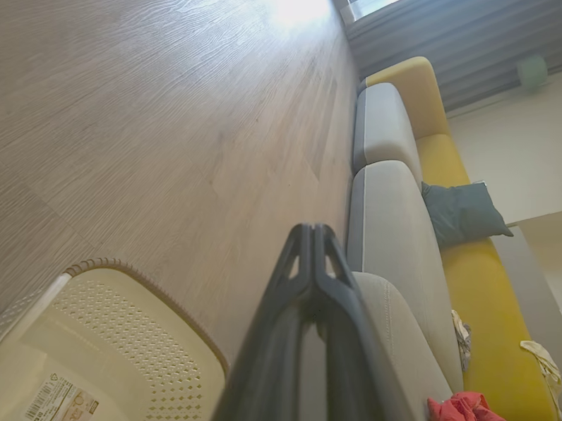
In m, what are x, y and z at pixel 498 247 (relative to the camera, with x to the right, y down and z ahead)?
(1.340, 0.236, 2.012)

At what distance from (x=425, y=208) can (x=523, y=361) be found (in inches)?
31.34

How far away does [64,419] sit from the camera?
45.0cm

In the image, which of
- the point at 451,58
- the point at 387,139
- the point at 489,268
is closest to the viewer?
the point at 489,268

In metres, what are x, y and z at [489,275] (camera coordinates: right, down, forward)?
(1.042, 0.330, 1.646)

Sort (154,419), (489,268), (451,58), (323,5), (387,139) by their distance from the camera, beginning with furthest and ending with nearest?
(451,58) > (323,5) > (387,139) > (489,268) > (154,419)

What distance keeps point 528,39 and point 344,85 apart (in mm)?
2065

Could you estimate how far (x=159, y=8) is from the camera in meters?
0.83

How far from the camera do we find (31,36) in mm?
544

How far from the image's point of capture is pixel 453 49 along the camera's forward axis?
10.314 feet

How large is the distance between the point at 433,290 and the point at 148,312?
3.451 ft

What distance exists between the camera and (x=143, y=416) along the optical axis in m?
0.53

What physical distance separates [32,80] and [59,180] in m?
0.16

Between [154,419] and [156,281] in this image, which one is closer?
[154,419]

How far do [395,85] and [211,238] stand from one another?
8.064ft

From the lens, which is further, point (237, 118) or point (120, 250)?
point (237, 118)

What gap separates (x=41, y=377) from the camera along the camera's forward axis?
0.44 metres

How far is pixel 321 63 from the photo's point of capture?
2.07 metres

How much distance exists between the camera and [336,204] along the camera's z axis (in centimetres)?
160.9

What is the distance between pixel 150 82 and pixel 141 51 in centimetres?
6.9

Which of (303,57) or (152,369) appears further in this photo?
(303,57)

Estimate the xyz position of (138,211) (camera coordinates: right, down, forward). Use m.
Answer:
(-0.247, 0.000, 0.635)

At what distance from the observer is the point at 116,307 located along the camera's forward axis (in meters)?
0.45
